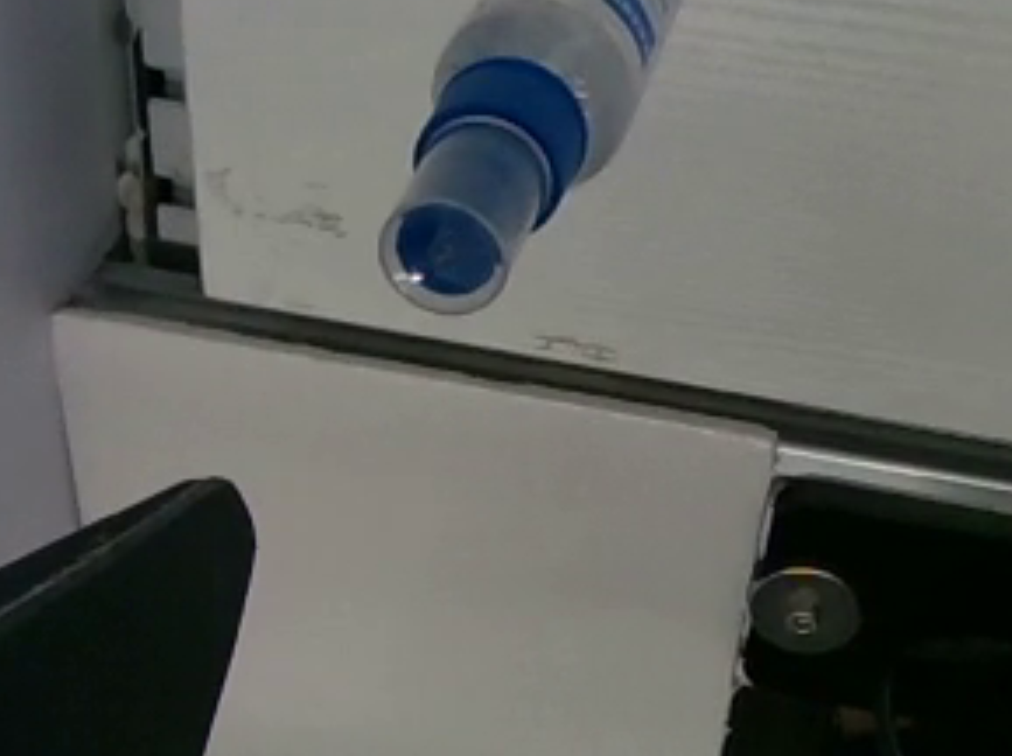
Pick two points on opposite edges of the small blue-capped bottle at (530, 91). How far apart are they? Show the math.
Real size ≈ 3.0 cm
Edges: (447, 49), (622, 137)
Size in the image = √((622 - 447)² + (137 - 49)²) = 196 px
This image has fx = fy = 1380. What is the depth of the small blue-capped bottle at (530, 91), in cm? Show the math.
Depth = focal length · real size / size in the image = 1380 · 3.0 / 196 = 21.1 cm
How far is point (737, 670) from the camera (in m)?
0.390
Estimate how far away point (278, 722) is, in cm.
42.7
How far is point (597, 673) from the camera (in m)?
0.397
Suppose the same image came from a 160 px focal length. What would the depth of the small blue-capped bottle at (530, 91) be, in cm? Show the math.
Depth = focal length · real size / size in the image = 160 · 3.0 / 196 = 2.4 cm
